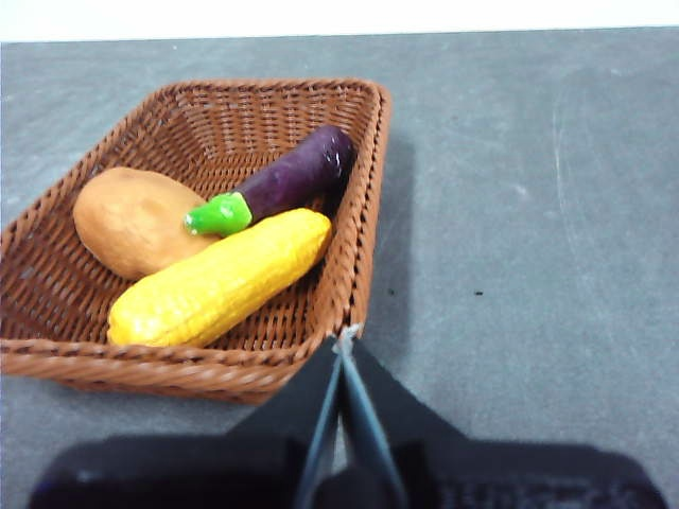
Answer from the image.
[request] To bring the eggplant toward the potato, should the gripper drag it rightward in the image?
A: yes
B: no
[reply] B
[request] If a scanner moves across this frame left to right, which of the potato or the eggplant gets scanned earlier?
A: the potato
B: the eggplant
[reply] A
